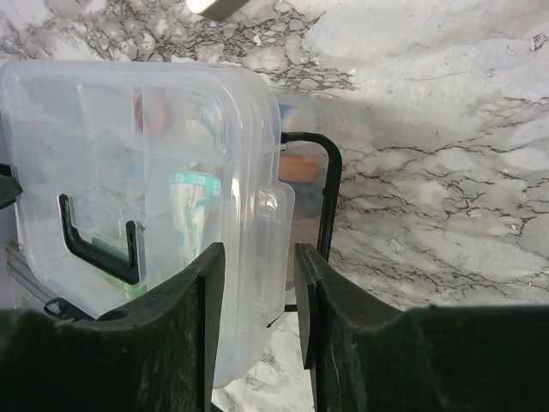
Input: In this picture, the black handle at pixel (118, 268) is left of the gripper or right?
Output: left
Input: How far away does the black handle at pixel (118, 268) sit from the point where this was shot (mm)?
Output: 197
